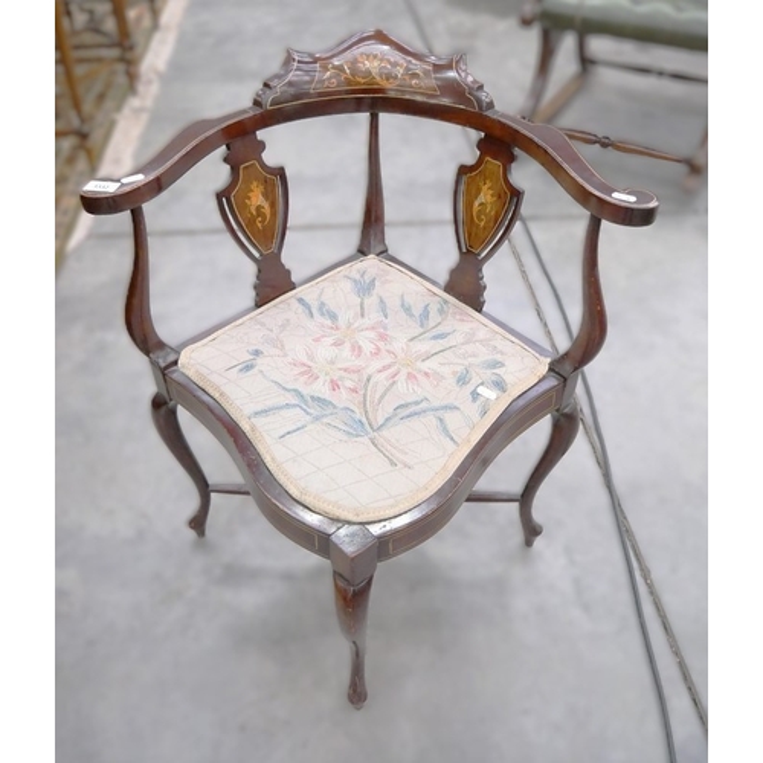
### Would a ruler show the front leg at pixel (354,598) as wider than 0.09 ft? True or false?
True.

### Quick check: the embroidered seat cushion at pixel (362,385) wider than 3 ft? True or false?
False.

### What size is the carved scrollwork at pixel (374,74) along its longest edge? Roughly is fine. Use a full sentence.
Physically, the carved scrollwork at pixel (374,74) is about 1 ft in length.

### Checking: how far is the front leg at pixel (354,598) from my camera right now? Roughly is fine. Use a full sentence.
In camera coordinates, the front leg at pixel (354,598) has a depth of 5 ft.

